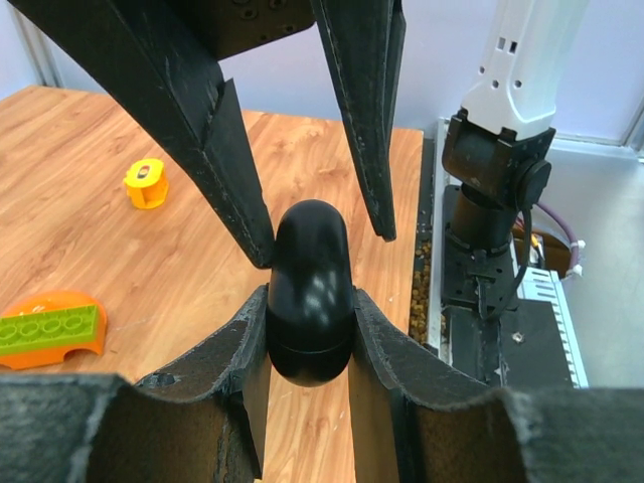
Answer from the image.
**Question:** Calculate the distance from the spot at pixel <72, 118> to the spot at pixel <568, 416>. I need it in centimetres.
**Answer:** 79.8 centimetres.

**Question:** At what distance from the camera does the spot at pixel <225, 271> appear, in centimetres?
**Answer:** 43.7 centimetres.

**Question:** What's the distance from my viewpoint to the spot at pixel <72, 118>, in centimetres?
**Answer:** 68.3 centimetres.

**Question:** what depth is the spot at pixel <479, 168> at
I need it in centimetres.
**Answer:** 38.7 centimetres.

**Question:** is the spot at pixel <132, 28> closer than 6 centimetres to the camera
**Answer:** No.

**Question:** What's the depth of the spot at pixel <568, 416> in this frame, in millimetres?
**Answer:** 34 millimetres.

